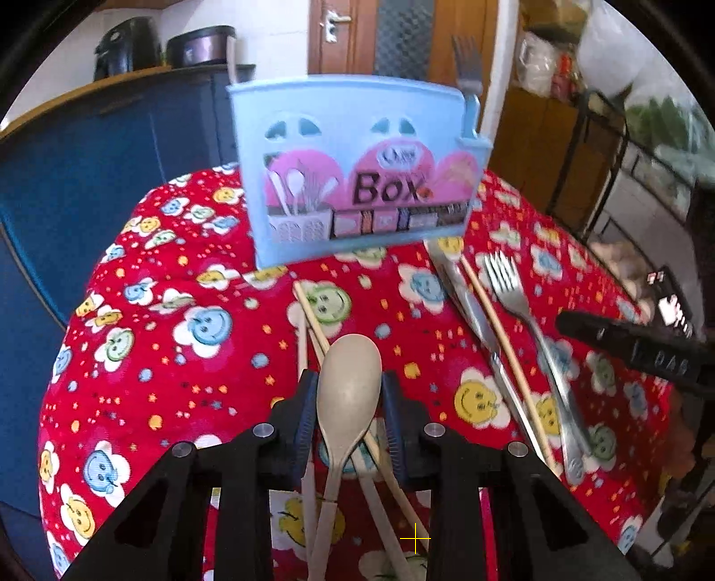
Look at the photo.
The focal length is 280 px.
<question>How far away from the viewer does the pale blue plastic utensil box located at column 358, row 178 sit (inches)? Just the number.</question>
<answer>6.4</answer>
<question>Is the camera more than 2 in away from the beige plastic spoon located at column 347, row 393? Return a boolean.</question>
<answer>true</answer>
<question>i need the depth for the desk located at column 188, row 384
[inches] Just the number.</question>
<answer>5.2</answer>
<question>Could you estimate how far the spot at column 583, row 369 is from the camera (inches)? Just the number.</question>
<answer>5.6</answer>
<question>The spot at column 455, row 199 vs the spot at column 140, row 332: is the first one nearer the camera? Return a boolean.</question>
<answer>false</answer>
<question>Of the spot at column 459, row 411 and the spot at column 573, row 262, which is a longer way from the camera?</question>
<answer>spot at column 573, row 262</answer>
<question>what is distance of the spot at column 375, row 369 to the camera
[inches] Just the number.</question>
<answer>4.7</answer>
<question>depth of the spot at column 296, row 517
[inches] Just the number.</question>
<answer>3.7</answer>
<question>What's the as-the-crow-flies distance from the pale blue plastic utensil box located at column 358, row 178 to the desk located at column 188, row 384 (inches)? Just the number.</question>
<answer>6.3</answer>
